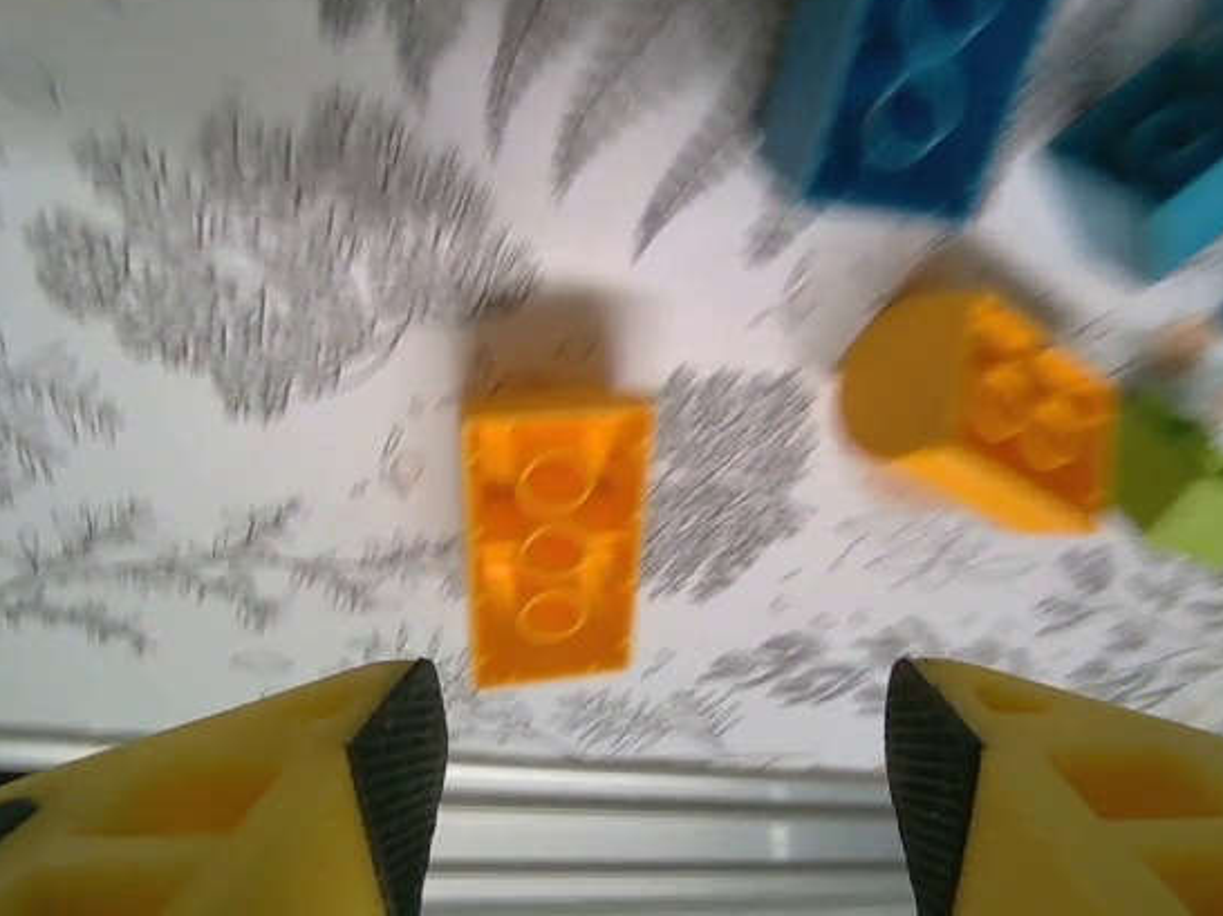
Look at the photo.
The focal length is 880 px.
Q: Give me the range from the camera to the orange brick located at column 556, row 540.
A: I'd say 6.2 in.
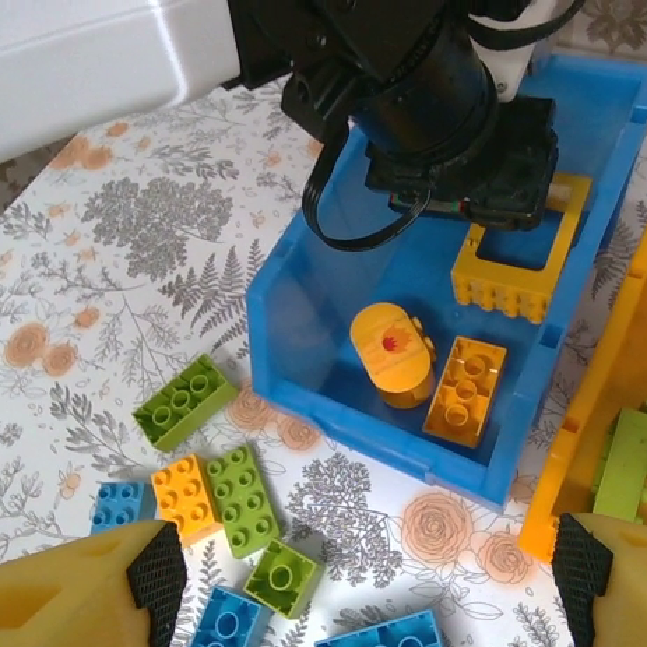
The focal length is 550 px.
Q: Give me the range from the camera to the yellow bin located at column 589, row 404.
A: I'd say 9.9 in.
